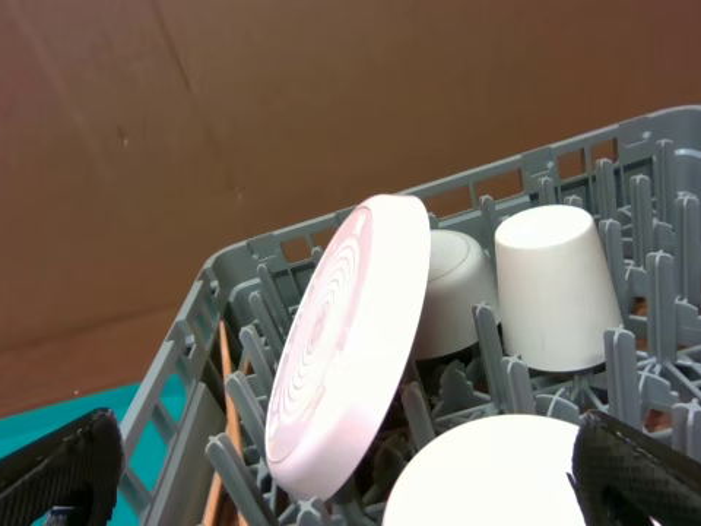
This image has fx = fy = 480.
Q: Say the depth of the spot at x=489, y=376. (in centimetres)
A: 30.4 cm.
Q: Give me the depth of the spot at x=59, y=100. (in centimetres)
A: 55.1 cm.
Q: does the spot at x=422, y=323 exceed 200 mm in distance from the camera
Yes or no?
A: Yes.
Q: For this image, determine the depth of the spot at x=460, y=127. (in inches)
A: 22.8 in.
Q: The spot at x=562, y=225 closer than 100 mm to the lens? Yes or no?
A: No.
